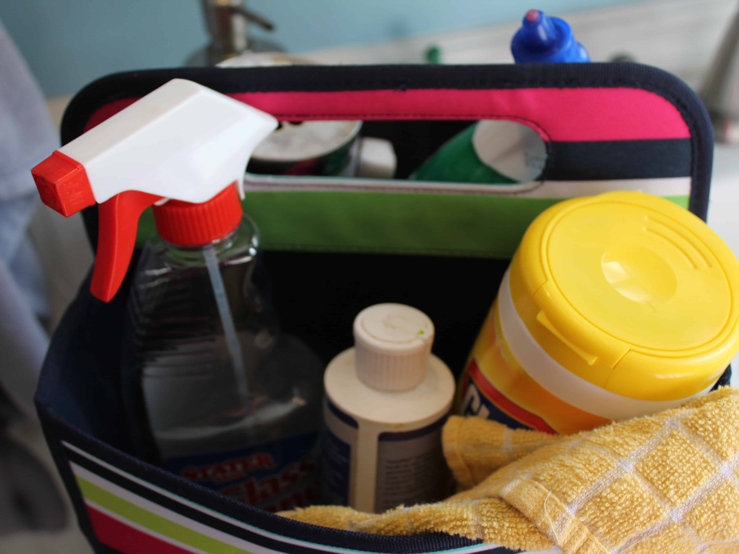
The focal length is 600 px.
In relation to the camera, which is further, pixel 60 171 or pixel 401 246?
pixel 401 246

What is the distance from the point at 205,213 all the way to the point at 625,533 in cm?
22

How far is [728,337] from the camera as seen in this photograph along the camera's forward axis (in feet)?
0.78

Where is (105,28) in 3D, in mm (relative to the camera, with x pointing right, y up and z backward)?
(-231, 218, -532)

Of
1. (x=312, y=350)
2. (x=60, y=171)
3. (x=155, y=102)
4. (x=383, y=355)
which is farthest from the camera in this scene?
(x=312, y=350)

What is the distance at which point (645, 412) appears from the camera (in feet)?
0.81

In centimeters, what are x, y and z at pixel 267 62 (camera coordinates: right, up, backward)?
(-7, 14, -40)

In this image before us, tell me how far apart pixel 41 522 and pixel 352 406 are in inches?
16.7

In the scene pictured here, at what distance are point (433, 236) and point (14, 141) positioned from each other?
0.28m

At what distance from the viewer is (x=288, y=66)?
302mm

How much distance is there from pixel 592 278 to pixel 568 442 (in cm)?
7

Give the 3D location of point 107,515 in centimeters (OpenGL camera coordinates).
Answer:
(-12, -11, -28)

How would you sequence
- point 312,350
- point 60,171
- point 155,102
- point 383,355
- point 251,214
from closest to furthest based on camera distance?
point 60,171 < point 155,102 < point 383,355 < point 251,214 < point 312,350

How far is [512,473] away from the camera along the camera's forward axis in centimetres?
25

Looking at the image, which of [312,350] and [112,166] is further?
[312,350]

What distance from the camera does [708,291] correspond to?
252 millimetres

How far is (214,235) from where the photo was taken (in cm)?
29

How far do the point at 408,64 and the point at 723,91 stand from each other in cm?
45

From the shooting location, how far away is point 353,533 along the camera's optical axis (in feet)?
0.73

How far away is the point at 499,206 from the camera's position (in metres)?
0.33

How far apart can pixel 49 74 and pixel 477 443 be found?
503 mm

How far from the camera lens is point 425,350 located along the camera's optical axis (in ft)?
0.99

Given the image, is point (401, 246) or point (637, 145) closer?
point (637, 145)
